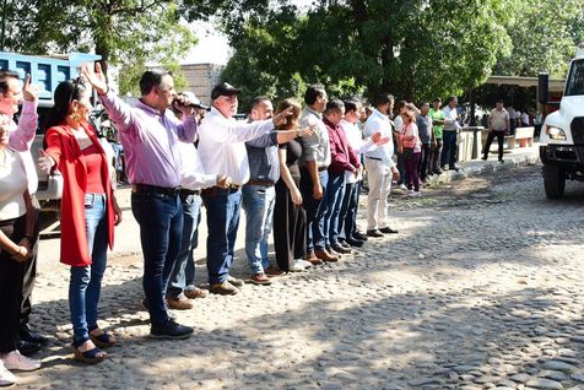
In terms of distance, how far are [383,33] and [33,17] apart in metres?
14.3

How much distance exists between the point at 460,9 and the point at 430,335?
494 inches

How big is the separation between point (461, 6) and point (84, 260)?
13.5m

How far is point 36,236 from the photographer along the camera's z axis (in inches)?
180

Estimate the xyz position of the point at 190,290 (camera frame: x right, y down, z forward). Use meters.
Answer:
(-0.87, 0.81, 6.22)

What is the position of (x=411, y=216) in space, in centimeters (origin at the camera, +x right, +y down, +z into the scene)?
(182, 32, 1087)

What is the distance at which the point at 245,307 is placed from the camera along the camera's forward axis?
19.4ft

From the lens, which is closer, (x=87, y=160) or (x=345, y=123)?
(x=87, y=160)

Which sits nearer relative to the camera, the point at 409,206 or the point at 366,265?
the point at 366,265

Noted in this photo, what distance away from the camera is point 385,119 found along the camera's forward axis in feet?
30.2

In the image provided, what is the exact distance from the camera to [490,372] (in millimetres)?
4264

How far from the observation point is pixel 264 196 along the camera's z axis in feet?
21.8

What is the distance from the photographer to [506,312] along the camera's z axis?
18.1 feet

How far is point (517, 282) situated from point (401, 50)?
34.9 ft

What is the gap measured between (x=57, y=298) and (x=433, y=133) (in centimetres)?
1122

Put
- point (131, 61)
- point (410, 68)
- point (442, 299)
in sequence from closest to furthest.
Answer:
point (442, 299) < point (410, 68) < point (131, 61)

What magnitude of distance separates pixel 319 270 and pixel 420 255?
48.6 inches

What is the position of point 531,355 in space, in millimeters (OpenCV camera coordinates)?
(1515, 1009, 4532)

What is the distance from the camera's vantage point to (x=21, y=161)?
4.34 meters

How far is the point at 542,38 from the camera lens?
38251mm

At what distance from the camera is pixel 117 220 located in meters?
4.96

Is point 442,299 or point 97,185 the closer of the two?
point 97,185

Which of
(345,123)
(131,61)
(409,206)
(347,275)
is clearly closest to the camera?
(347,275)
